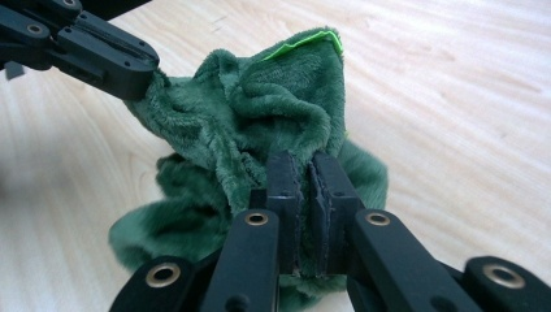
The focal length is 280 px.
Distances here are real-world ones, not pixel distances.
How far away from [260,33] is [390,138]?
0.686 ft

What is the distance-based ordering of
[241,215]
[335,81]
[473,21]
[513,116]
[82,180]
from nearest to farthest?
[241,215] < [335,81] < [513,116] < [82,180] < [473,21]

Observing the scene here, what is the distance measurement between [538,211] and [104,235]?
28.7cm

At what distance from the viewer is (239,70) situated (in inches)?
5.57

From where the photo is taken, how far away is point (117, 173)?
237 millimetres

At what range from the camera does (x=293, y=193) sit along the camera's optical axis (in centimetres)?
7.8

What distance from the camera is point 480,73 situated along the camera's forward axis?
0.249m

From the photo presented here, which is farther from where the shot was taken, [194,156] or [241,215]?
[194,156]

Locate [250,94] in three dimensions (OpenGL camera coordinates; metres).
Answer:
(-0.010, 0.027, -0.121)

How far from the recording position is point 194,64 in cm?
31.7

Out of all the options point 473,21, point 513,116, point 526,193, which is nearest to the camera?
point 526,193

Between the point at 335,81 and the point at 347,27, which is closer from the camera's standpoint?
the point at 335,81

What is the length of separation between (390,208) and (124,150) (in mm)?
225

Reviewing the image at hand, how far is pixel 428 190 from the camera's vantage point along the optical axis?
18.9 centimetres

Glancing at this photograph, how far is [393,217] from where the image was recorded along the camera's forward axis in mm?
72

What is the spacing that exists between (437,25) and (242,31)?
21.9 centimetres

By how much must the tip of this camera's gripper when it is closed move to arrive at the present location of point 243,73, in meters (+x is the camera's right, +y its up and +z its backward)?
(-0.023, 0.047, -0.019)

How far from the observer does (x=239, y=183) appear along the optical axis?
0.340 ft

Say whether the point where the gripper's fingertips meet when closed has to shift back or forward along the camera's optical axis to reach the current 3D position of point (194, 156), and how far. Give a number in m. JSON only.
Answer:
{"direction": "forward", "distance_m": 0.019}

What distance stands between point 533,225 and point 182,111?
21.1 cm

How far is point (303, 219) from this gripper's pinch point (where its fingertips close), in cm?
2.3

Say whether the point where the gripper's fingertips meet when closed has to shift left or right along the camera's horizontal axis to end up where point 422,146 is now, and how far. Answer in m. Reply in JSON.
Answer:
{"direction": "right", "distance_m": 0.103}

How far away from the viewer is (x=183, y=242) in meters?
0.133

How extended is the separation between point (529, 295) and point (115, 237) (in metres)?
0.159

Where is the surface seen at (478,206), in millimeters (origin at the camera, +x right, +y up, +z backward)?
(130, -31, -178)

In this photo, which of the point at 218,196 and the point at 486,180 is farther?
the point at 486,180

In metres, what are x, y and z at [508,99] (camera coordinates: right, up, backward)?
(0.190, 0.047, -0.227)
